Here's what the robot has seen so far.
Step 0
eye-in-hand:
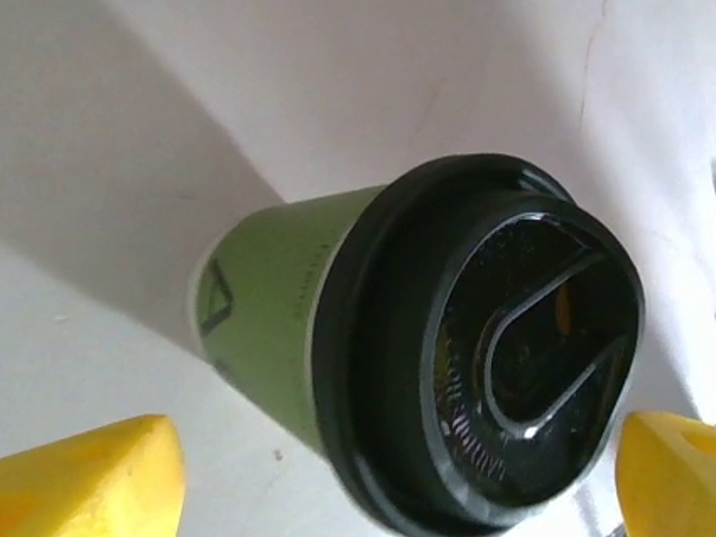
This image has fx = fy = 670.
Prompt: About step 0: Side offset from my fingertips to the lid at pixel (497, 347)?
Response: 2 cm to the right

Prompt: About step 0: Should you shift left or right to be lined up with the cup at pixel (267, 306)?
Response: left

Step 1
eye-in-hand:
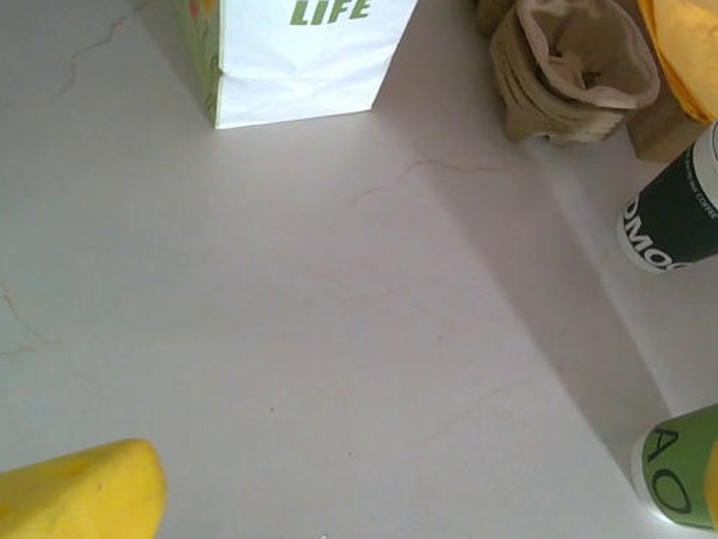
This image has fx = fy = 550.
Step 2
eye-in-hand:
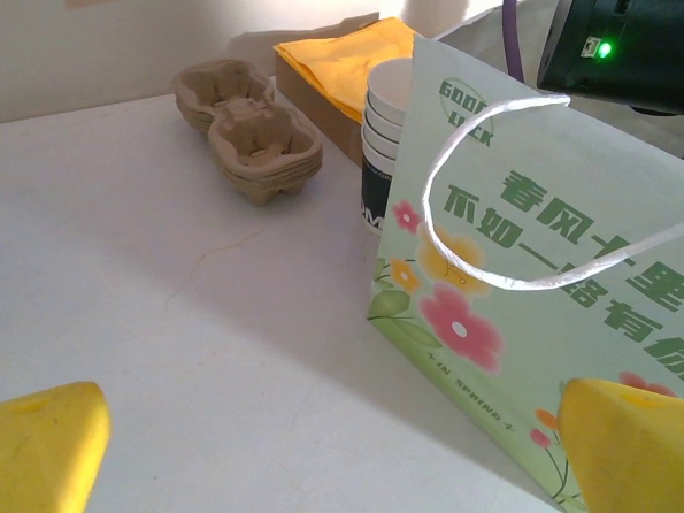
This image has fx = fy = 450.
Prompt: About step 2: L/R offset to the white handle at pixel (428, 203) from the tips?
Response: 6 cm to the right

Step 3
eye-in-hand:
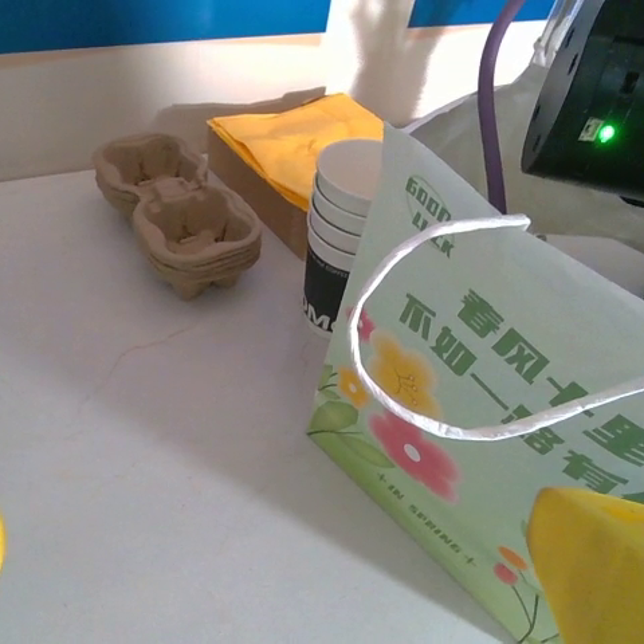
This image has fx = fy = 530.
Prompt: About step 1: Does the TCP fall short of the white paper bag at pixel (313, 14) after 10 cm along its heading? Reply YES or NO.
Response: YES

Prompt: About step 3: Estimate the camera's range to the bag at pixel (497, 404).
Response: about 24 cm

